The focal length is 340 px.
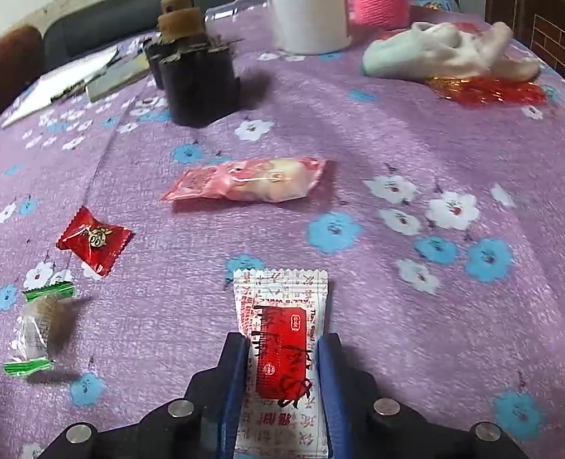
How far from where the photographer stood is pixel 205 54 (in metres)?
0.216

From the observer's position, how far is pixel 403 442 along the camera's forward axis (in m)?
0.061

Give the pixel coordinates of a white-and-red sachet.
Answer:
(282, 348)

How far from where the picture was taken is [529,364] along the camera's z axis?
102mm

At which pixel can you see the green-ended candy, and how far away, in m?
(40,321), 0.129 m

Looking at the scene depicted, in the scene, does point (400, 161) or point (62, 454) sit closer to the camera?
point (62, 454)

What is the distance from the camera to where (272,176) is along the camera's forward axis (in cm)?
16.9

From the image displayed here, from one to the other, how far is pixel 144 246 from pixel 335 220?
0.330ft

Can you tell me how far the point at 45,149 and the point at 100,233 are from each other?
0.678 ft

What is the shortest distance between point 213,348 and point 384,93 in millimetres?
206

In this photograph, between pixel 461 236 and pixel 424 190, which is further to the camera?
pixel 424 190

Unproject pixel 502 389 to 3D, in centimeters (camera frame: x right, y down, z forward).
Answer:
(8.3, 5.8, 9.9)

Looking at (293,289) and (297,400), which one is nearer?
(297,400)

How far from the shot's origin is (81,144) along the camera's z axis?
27.0 centimetres

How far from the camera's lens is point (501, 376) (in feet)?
0.336

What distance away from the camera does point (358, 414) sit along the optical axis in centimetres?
7.3

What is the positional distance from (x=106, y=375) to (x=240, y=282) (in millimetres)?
73

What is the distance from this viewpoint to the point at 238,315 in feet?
0.419

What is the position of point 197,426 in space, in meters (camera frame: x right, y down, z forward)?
(-0.020, 0.046, 0.069)
